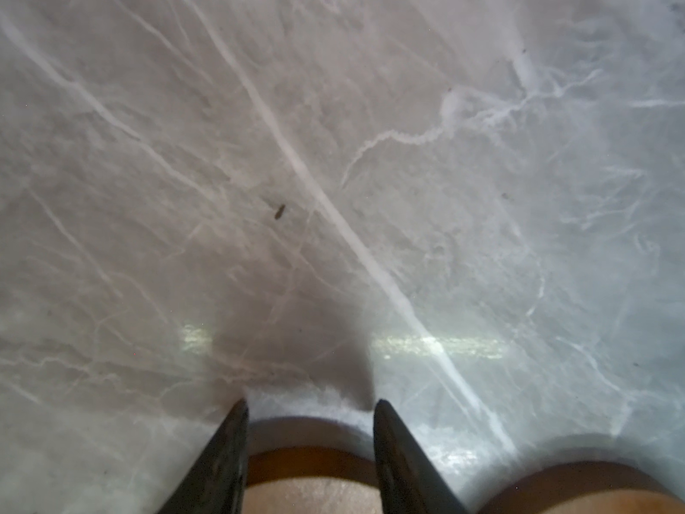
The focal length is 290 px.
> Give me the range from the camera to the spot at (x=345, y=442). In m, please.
0.103 meters
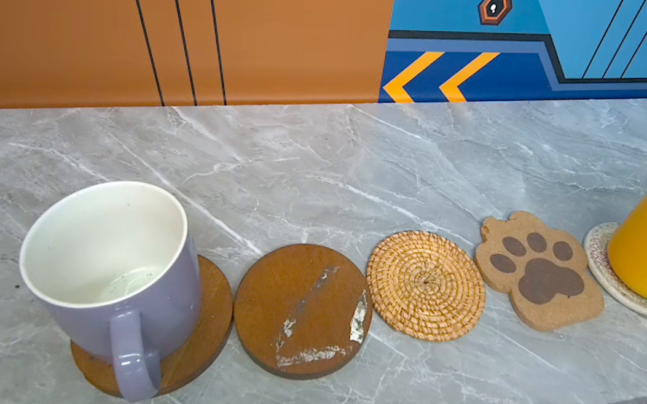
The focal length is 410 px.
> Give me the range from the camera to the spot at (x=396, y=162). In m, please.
0.466 meters
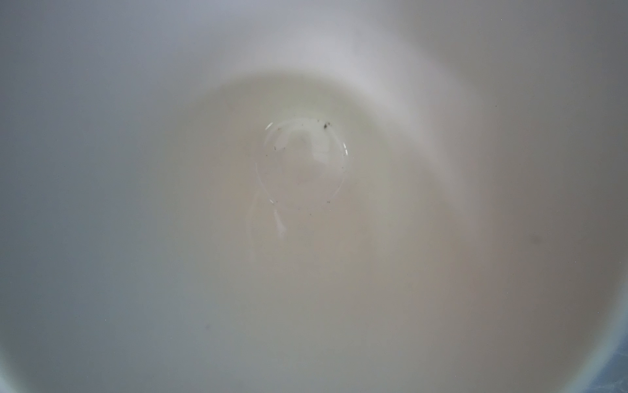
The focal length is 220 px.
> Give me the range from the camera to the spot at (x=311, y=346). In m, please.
0.070 meters
